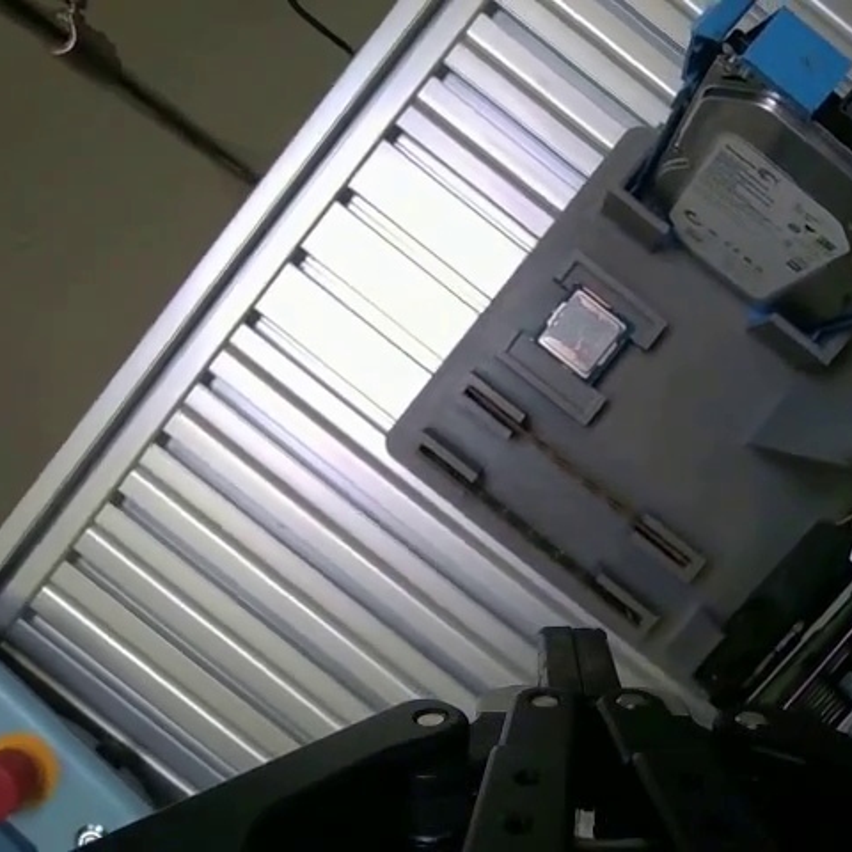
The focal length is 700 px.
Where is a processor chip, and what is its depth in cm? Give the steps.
Pixel: (583, 336)
Edge pixels: (560, 361), (606, 305)
Span in pixels = √((606 − 560)² + (361 − 305)²) = 72 px
True span ≈ 3.5 cm
Depth = focal length × true span ÷ span in pixels = 700 × 3.5 ÷ 72 = 34.0 cm
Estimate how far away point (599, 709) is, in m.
0.120
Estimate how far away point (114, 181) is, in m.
1.133
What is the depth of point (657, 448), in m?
0.350
